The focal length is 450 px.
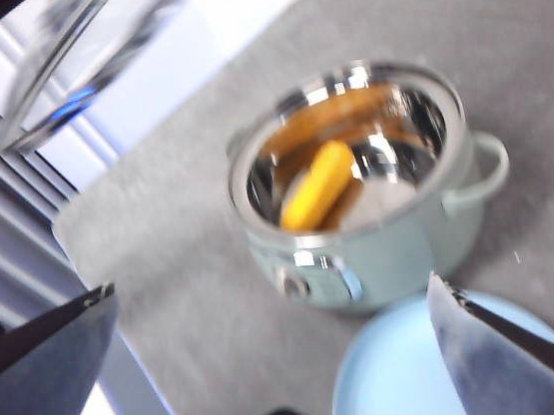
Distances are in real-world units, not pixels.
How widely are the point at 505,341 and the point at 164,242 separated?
607 mm

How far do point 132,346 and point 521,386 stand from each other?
53.9 cm

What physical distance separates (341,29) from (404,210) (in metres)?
0.60

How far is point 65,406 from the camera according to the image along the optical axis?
101 mm

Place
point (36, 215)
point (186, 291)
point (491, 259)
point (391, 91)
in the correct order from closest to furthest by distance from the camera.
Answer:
point (491, 259) < point (391, 91) < point (186, 291) < point (36, 215)

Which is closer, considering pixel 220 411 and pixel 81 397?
pixel 81 397

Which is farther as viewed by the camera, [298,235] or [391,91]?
[391,91]

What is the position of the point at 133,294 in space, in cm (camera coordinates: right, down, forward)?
(-19.7, 12.0, 61.9)

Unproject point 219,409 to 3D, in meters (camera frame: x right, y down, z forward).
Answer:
(-0.059, 0.205, 0.459)

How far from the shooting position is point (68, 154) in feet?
4.77

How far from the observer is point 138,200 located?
0.76 meters

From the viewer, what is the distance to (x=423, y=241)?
38.2 cm

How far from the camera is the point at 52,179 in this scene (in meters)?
1.46

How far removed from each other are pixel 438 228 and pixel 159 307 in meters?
0.37

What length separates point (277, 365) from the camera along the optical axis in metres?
0.46

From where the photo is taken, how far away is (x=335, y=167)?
1.615 ft

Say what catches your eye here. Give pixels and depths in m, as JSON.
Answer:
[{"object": "yellow corn", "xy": [319, 184], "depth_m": 0.485}, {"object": "steamer", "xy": [389, 240], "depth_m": 0.370}, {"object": "plate", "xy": [399, 390], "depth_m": 0.396}]

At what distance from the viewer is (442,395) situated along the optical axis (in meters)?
0.38
